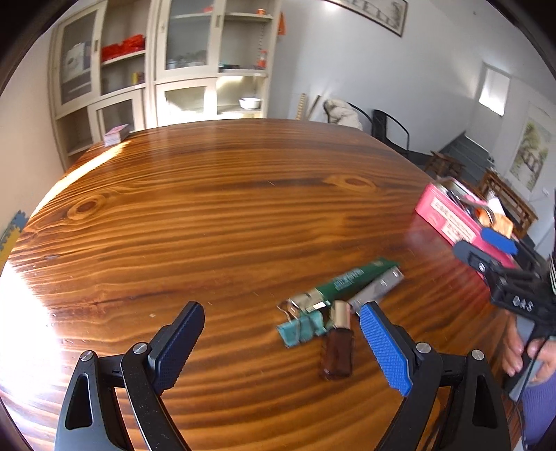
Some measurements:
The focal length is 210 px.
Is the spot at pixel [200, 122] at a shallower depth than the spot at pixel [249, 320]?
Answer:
no
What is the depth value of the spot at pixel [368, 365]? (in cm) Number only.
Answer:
14
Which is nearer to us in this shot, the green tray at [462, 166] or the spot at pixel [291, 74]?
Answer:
no green tray in view
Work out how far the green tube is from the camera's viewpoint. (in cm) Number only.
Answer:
18
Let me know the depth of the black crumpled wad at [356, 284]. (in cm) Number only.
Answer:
black crumpled wad not visible
